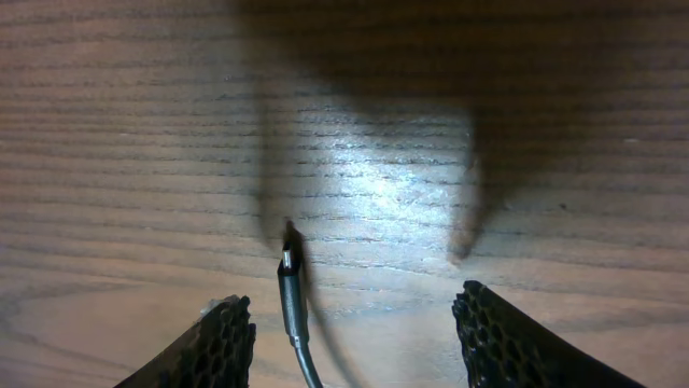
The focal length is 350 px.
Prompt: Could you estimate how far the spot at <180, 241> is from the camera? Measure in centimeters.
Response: 11.5 centimeters

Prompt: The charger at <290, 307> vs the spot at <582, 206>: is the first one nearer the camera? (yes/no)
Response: No

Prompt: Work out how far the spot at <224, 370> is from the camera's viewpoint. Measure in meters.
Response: 0.084 meters

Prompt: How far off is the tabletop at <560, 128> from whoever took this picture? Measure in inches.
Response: 3.0 inches

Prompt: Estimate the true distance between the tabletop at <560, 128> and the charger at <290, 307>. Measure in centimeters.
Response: 8.7 centimeters

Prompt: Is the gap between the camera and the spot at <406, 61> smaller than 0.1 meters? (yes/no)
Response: Yes

